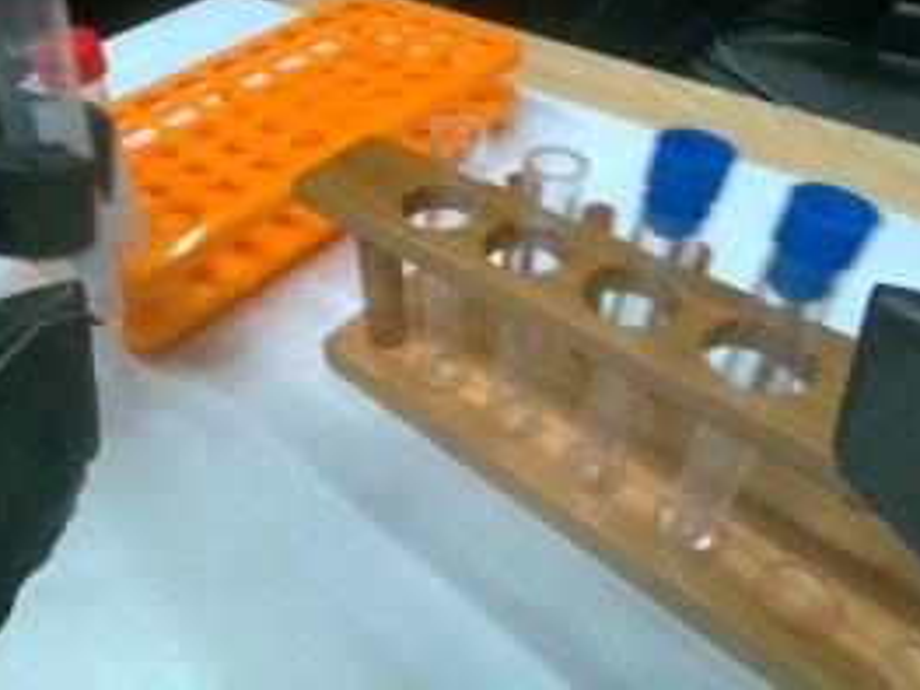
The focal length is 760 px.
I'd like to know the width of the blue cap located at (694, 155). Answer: Roughly 0.015 m.
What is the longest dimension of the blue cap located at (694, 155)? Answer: Roughly 0.023 m.
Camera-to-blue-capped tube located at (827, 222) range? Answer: Roughly 0.137 m.
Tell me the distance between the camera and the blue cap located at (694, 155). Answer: Roughly 0.151 m.
